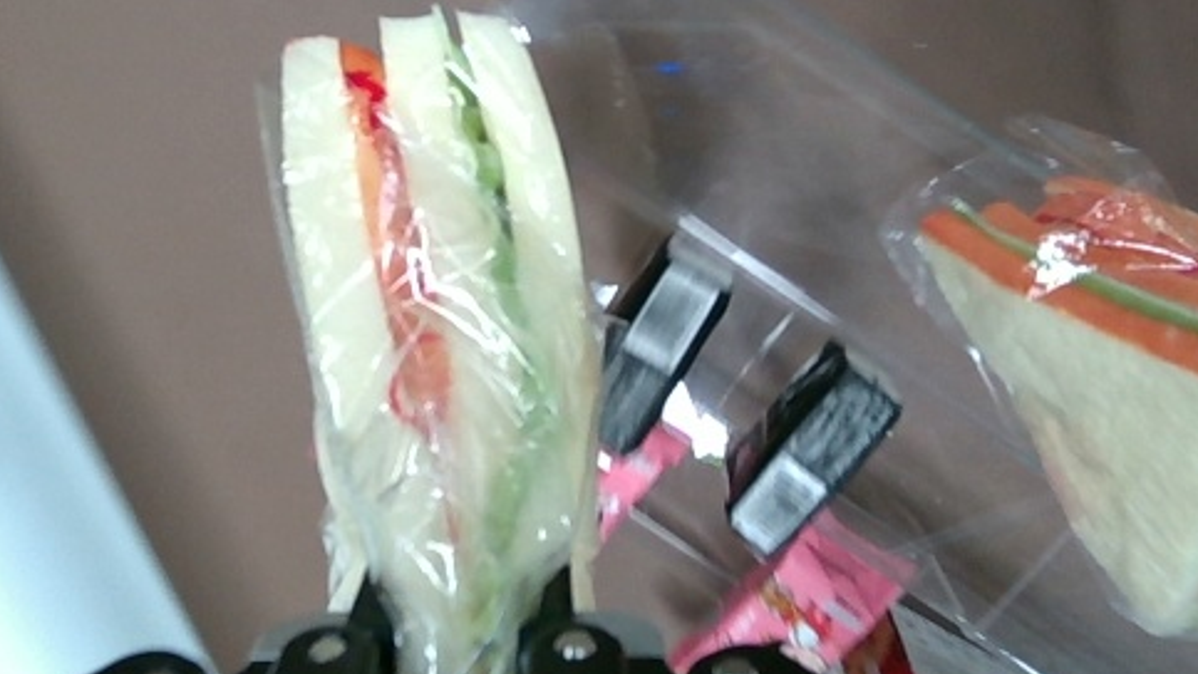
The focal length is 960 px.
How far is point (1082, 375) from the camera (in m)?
0.240
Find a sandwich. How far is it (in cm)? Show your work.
Location: (435, 241)
Endpoints: (317, 437), (597, 398)
Size in pixels = √((597 - 317)² + (437 - 398)²) = 283 px
Real size ≈ 4.2 cm
Distance from the camera = focal length · real size / size in pixels = 960 · 4.2 / 283 = 14.2 cm
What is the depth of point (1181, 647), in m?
0.456
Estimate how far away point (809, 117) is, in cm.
44.1
